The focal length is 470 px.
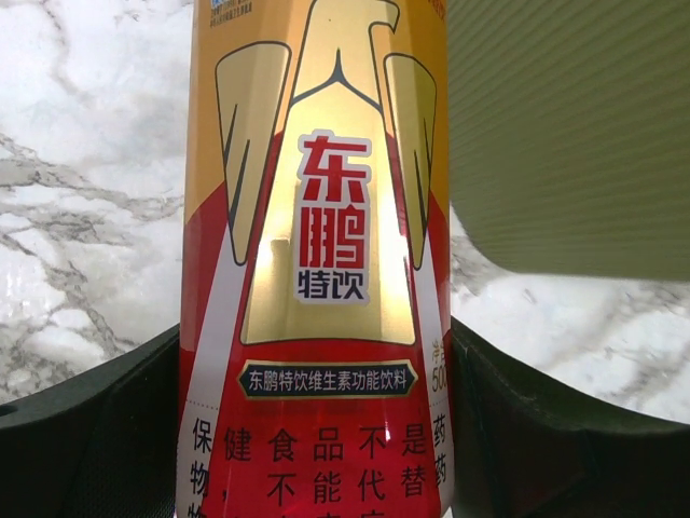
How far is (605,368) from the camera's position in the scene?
333 millimetres

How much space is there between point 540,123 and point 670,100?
5.8 cm

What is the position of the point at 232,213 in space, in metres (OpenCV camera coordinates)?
(-0.023, -0.009, 0.095)

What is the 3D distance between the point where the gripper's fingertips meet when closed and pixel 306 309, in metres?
0.058

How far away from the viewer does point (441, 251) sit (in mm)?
106

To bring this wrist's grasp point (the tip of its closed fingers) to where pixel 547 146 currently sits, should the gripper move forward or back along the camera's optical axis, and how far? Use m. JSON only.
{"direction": "forward", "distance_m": 0.060}

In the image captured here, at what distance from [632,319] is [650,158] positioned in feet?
0.711

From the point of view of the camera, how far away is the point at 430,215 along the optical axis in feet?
0.341

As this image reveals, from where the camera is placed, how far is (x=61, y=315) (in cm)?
22.7

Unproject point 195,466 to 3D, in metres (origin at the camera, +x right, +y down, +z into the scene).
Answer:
(-0.029, 0.041, 0.090)

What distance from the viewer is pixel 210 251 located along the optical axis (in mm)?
96

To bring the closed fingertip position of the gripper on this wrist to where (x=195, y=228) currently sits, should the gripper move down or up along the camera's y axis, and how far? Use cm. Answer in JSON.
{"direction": "up", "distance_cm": 2.7}

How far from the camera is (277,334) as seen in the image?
0.298 ft

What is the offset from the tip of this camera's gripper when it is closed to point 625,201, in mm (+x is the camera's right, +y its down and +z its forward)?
(125, -44, 44)

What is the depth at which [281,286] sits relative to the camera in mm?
92

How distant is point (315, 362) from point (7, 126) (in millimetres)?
224

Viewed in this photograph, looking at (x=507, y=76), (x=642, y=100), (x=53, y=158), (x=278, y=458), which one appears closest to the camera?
(x=278, y=458)

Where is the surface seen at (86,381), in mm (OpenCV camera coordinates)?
(-50, 24, 90)

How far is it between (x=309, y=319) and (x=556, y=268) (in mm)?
215

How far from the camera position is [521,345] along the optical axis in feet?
1.021

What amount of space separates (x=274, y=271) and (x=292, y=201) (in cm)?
1.5

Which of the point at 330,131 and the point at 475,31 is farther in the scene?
the point at 475,31

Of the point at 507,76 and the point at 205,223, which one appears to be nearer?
the point at 205,223

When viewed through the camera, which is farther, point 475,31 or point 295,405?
point 475,31

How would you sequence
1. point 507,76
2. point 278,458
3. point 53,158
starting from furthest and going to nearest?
1. point 53,158
2. point 507,76
3. point 278,458

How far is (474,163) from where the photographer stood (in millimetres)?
259

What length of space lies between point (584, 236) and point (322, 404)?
18.9 cm
